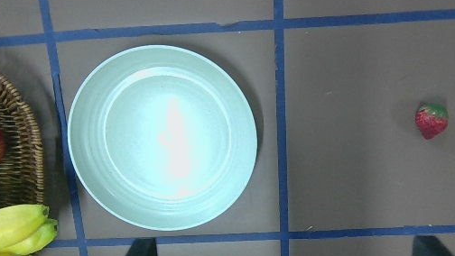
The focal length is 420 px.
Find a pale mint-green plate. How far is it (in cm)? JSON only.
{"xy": [162, 132], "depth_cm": 45.3}
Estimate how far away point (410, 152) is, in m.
0.46
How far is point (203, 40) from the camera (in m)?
0.44
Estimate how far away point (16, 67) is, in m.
0.45
